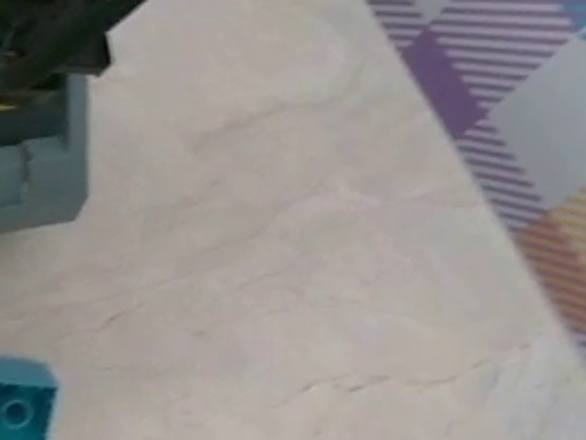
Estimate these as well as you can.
| small blue cube position in the image | (14, 401) |
| depth reading for the surface at (301, 169) | 21.8 inches |
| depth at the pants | No pants in this image |
